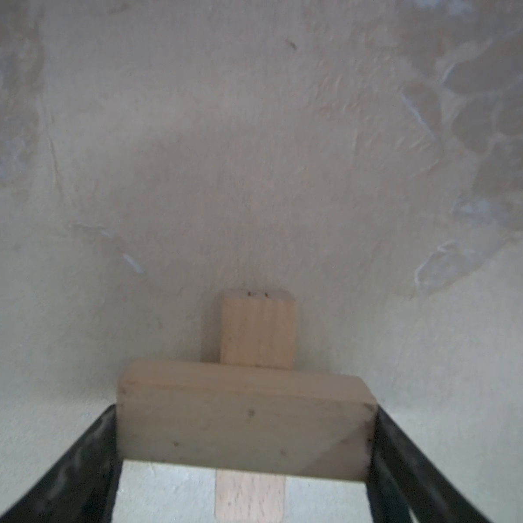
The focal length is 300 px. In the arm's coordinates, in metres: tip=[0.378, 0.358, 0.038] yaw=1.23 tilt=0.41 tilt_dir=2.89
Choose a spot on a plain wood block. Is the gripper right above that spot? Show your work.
Plain wood block: pixel (244, 421)
Going straight down, the gripper lands at: (238, 425)
Offset right in the image ≈ 0.001 m
Offset up in the image ≈ 0.009 m
Image right, in the arm's axes = (cos(yaw), sin(yaw)) = (cos(1.23), sin(1.23)) = (0.334, 0.942)
Image up, in the arm's axes = (-sin(yaw), cos(yaw)) = (-0.942, 0.334)
Move = offset right * image right + offset up * image up = 0.001 * (0.334, 0.942) + 0.009 * (-0.942, 0.334) = (-0.008, 0.004) m
Target = tip + move = (0.378, 0.358) + (-0.008, 0.004) = (0.370, 0.362) m
Length of the move = sqrt((-0.008)^2 + 0.004^2) = 0.009 m
Lined up (within 0.02 m)? 0.009 < 0.02, so yes
